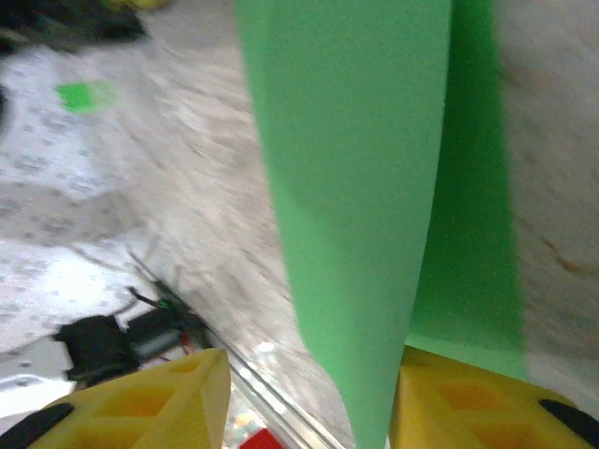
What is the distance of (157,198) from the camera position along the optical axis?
0.37 metres

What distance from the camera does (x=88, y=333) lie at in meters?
0.41

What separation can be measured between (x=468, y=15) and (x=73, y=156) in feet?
2.44

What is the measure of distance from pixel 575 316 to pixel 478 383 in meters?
0.03

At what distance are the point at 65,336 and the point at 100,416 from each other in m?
0.41

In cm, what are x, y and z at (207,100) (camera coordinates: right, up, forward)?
(-5.0, 6.6, 19.3)

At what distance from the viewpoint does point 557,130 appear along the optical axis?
71 millimetres

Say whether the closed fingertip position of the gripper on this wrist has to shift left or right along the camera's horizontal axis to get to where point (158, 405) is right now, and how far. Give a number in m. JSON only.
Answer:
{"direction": "left", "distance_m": 0.030}

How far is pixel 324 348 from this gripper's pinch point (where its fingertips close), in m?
0.09

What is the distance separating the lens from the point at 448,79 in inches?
3.32

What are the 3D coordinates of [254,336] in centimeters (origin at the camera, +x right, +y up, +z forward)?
(-3.5, -8.4, 27.6)

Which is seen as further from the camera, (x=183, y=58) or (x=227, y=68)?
(x=183, y=58)

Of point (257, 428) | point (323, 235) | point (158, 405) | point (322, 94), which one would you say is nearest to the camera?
point (158, 405)

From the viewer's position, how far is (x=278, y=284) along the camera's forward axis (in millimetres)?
205

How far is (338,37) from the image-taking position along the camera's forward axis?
0.10 m

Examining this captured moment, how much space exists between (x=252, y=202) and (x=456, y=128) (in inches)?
4.90

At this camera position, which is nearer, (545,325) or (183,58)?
(545,325)

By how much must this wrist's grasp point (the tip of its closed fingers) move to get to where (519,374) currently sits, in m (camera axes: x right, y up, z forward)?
(0.058, -0.005, 0.005)

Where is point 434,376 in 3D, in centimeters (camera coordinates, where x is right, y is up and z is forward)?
(2.7, -3.0, 7.3)

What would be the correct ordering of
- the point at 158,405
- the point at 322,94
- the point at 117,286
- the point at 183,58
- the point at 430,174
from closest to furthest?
1. the point at 158,405
2. the point at 430,174
3. the point at 322,94
4. the point at 183,58
5. the point at 117,286

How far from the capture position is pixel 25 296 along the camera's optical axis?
0.65m

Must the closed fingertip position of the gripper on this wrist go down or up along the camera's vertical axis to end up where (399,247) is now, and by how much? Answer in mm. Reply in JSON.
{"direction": "up", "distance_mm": 29}

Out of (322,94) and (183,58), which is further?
(183,58)

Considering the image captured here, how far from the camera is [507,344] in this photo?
9.8 centimetres

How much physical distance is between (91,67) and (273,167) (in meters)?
0.37

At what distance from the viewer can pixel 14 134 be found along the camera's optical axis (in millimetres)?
608
